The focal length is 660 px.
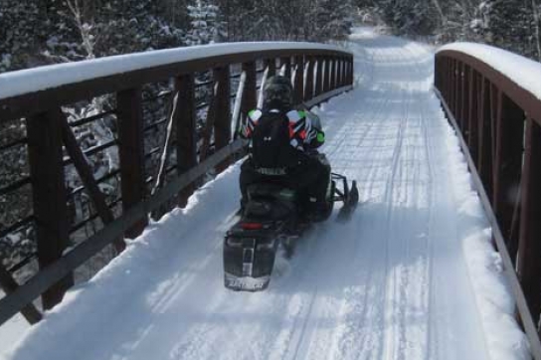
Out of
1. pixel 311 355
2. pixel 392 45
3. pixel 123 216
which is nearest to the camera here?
pixel 311 355

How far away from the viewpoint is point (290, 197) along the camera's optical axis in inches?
177

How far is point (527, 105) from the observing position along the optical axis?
9.71ft

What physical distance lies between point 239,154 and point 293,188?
3.53 m

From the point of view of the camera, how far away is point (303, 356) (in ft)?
11.0

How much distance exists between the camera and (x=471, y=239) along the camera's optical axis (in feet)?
15.9

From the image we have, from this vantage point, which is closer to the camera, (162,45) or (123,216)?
(123,216)

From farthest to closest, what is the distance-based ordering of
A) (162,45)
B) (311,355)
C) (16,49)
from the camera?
(162,45), (16,49), (311,355)

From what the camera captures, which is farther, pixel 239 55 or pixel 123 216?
pixel 239 55

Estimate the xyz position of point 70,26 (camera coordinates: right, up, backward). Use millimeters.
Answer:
(-7386, 5669, -24362)

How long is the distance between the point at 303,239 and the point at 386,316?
1.41 meters

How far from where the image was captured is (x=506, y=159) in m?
3.99

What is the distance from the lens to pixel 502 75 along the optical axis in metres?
3.90

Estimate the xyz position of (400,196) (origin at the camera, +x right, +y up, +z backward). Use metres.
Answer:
(1.24, -0.16, -6.27)

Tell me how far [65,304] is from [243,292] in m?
1.06

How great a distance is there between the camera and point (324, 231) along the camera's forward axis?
17.3 ft

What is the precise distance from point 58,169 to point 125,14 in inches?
897

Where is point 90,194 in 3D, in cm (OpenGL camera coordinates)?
(-111, -9, -411)

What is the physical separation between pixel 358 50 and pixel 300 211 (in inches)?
1585

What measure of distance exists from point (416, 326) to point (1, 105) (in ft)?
7.87

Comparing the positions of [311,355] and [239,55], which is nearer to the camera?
[311,355]

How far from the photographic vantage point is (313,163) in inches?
190

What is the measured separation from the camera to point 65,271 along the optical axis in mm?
3728
